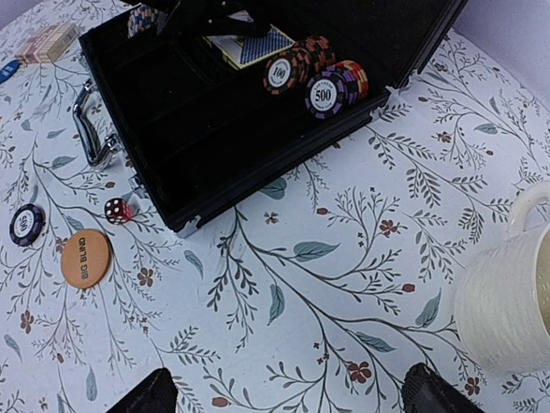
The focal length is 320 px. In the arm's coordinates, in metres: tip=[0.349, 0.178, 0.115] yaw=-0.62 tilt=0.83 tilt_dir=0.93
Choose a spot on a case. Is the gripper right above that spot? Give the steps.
Case: at (206, 138)
Spot straight below the gripper: (286, 367)
Offset right in the picture ≈ -0.058 m
Offset up in the picture ≈ 0.162 m
Picture right, in the arm's axes = (cos(yaw), sin(yaw)) = (cos(-0.62), sin(-0.62)) = (0.814, -0.581)
Picture up, in the arm's axes = (-sin(yaw), cos(yaw)) = (0.581, 0.814)
Move = offset right × picture right + offset up × picture up = -0.058 × (0.814, -0.581) + 0.162 × (0.581, 0.814) = (0.047, 0.166) m
Goal = tip + move = (0.349, 0.178) + (0.047, 0.166) = (0.396, 0.344) m
Distance to move = √(0.047² + 0.166²) = 0.173 m
Lined up (within 0.02 m)? 0.173 ≥ 0.02, so no
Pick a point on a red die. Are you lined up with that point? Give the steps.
Red die: at (119, 213)
Spot straight below the gripper: (286, 367)
Offset right in the picture ≈ -0.125 m
Offset up in the picture ≈ 0.106 m
Picture right, in the arm's axes = (cos(yaw), sin(yaw)) = (cos(-0.62), sin(-0.62)) = (0.814, -0.581)
Picture up, in the arm's axes = (-sin(yaw), cos(yaw)) = (0.581, 0.814)
Move = offset right × picture right + offset up × picture up = -0.125 × (0.814, -0.581) + 0.106 × (0.581, 0.814) = (-0.040, 0.159) m
Goal = tip + move = (0.349, 0.178) + (-0.040, 0.159) = (0.309, 0.337) m
Distance to move = √((-0.040)² + 0.159²) = 0.164 m
Lined up (within 0.02 m)? 0.164 ≥ 0.02, so no
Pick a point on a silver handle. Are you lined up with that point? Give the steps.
Silver handle: at (98, 154)
Spot straight below the gripper: (286, 367)
Offset right in the picture ≈ -0.169 m
Offset up in the picture ≈ 0.172 m
Picture right, in the arm's axes = (cos(yaw), sin(yaw)) = (cos(-0.62), sin(-0.62)) = (0.814, -0.581)
Picture up, in the arm's axes = (-sin(yaw), cos(yaw)) = (0.581, 0.814)
Move = offset right × picture right + offset up × picture up = -0.169 × (0.814, -0.581) + 0.172 × (0.581, 0.814) = (-0.038, 0.238) m
Goal = tip + move = (0.349, 0.178) + (-0.038, 0.238) = (0.311, 0.416) m
Distance to move = √((-0.038)² + 0.238²) = 0.241 m
Lined up (within 0.02 m)? 0.241 ≥ 0.02, so no
